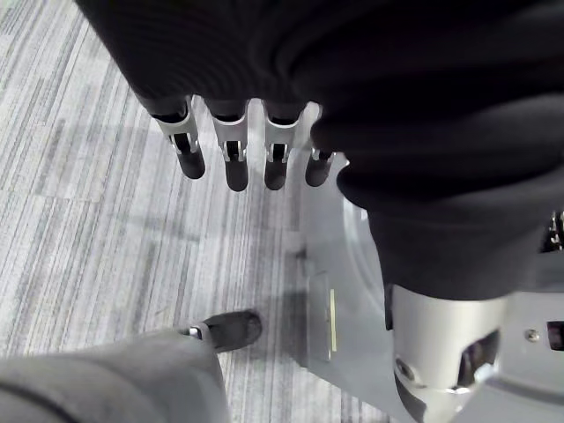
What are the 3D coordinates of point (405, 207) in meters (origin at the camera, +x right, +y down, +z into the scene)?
(0.029, -0.003, 0.067)

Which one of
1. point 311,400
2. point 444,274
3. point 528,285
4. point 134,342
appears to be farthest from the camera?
point 311,400

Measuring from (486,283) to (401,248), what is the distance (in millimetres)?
27

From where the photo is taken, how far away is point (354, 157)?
2.77 inches

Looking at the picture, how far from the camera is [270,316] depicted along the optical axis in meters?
0.557

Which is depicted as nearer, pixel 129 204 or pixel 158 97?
pixel 158 97

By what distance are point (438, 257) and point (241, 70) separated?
76 mm

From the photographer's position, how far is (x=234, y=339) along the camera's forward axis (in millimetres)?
505

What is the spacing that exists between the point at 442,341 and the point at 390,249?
47mm

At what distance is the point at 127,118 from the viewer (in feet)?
2.035

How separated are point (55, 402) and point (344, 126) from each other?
14.5 centimetres

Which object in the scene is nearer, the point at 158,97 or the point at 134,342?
the point at 158,97

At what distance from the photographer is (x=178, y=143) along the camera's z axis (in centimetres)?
14.1

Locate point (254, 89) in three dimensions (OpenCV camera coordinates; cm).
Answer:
(-1.0, -3.7, 7.6)

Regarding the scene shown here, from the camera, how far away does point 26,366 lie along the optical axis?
0.382ft

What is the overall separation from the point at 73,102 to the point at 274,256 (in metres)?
0.575

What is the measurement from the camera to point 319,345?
50.0 cm

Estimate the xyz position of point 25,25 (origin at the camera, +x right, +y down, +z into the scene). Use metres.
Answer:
(-0.653, -0.482, 0.641)

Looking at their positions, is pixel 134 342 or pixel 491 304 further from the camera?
pixel 134 342

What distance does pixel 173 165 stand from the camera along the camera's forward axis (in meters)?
0.608

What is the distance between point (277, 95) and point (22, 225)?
0.671 m

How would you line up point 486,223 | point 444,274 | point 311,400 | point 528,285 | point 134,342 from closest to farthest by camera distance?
point 486,223 < point 444,274 < point 528,285 < point 134,342 < point 311,400

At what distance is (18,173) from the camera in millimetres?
537
